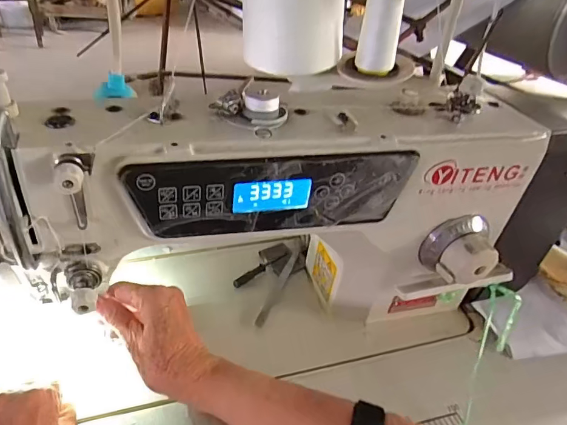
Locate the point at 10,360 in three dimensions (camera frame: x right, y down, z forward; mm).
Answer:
(-224, 121, 329)

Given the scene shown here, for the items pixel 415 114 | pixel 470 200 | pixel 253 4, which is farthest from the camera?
pixel 253 4

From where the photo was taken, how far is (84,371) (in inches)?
14.06

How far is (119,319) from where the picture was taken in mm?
338

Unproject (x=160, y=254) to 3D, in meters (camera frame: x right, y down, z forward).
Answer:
(-0.143, 0.049, 0.482)

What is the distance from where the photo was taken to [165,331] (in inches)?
12.97

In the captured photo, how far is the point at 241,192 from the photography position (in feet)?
0.98

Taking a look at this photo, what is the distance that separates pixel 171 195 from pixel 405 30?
0.93 metres

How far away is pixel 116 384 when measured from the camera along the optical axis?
359mm

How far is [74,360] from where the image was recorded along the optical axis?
0.36m

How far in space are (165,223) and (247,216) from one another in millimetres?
59

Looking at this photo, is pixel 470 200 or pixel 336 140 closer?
pixel 336 140

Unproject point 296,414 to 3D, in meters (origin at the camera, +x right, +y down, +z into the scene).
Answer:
(0.008, 0.145, 0.307)

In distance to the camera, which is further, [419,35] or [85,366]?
[419,35]

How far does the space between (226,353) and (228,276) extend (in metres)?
0.09

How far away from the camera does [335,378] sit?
399 millimetres

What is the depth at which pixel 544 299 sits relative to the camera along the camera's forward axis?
48.1cm

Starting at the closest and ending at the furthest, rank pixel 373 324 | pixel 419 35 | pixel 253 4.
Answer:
pixel 373 324, pixel 253 4, pixel 419 35

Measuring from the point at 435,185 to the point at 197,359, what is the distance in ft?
0.77

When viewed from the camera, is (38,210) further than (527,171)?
No

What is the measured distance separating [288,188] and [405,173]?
0.09 m

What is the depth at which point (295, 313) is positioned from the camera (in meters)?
0.44

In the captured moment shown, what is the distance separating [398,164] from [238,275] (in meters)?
0.22
